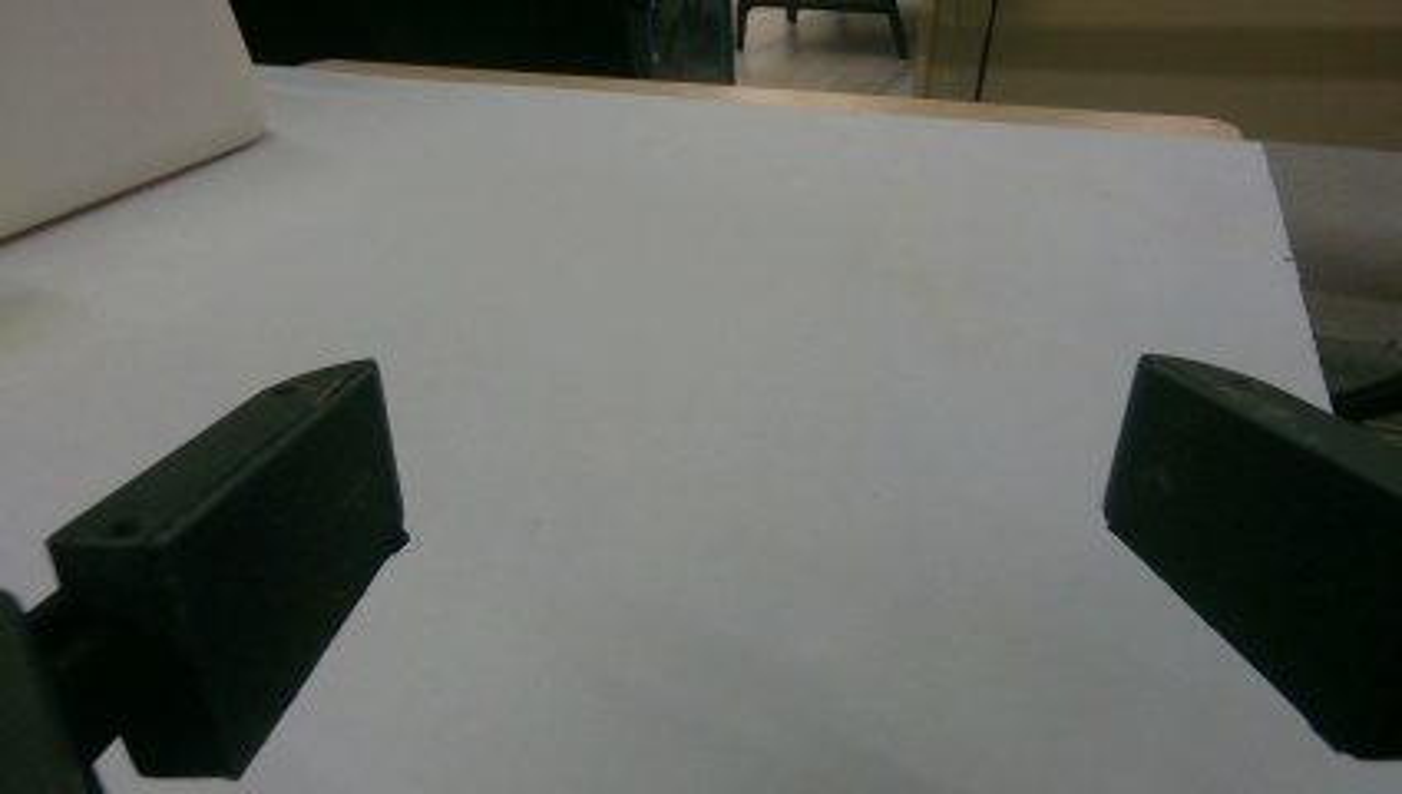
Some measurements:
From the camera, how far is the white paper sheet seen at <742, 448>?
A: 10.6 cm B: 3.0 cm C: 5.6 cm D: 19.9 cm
D
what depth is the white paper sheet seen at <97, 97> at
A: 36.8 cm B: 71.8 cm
A
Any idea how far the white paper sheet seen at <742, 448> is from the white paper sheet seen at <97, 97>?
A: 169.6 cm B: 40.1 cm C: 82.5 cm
B
